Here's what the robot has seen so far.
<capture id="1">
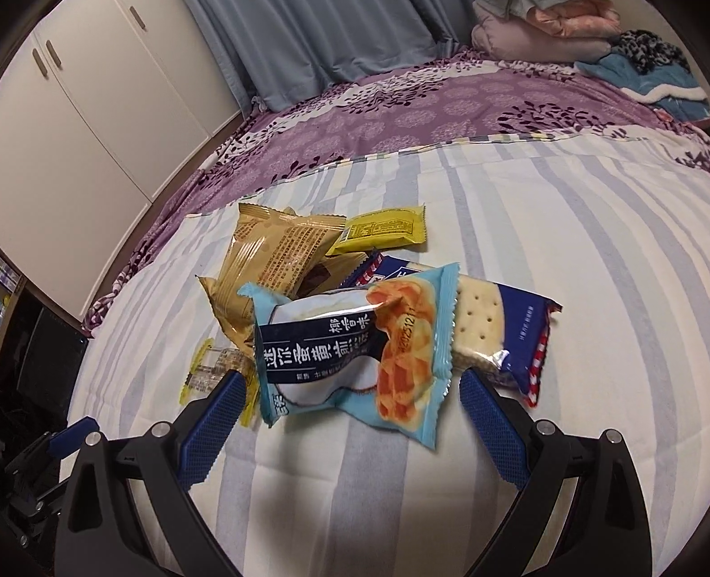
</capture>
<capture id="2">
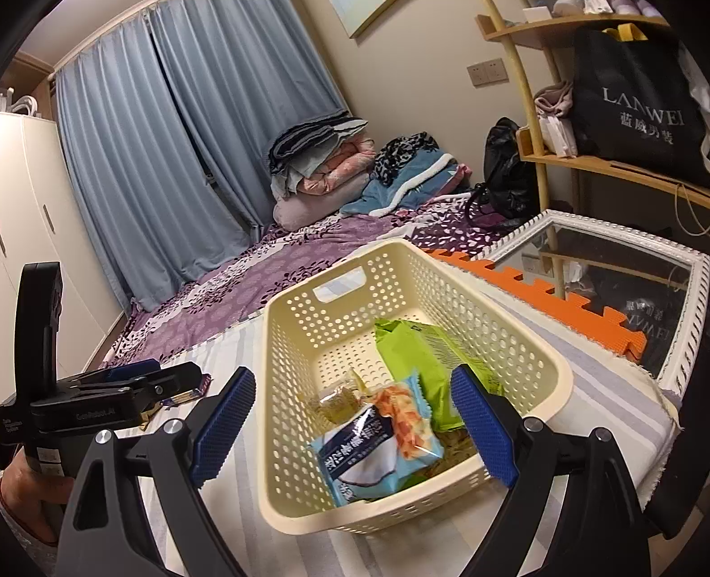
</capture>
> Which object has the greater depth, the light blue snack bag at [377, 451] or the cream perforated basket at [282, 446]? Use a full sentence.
Between the light blue snack bag at [377, 451] and the cream perforated basket at [282, 446], the more distant from the lens is the cream perforated basket.
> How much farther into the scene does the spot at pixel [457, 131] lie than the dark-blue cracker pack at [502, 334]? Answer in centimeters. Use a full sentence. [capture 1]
From the viewpoint, the spot at pixel [457, 131] is farther than the dark-blue cracker pack at [502, 334] by approximately 32 cm.
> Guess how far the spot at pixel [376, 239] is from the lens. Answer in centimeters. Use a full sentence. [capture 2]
Measured from the camera, the spot at pixel [376, 239] is 95 cm away.
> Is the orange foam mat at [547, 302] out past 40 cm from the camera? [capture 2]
nope
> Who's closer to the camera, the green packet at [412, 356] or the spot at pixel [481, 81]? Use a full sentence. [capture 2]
Of the green packet at [412, 356] and the spot at pixel [481, 81], the lower depth value goes to the green packet at [412, 356].
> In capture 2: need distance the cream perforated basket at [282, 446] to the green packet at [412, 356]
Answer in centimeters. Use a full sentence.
A straight line from the cream perforated basket at [282, 446] to the green packet at [412, 356] would be 12 cm long.
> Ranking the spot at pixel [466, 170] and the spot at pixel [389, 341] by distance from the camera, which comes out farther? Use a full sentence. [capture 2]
Of the spot at pixel [466, 170] and the spot at pixel [389, 341], the more remote from the camera is the spot at pixel [466, 170].
